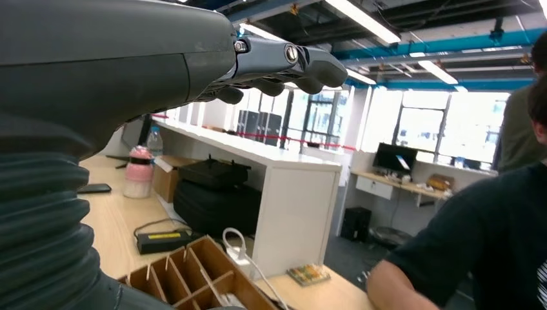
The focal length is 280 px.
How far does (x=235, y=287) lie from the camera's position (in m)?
0.32
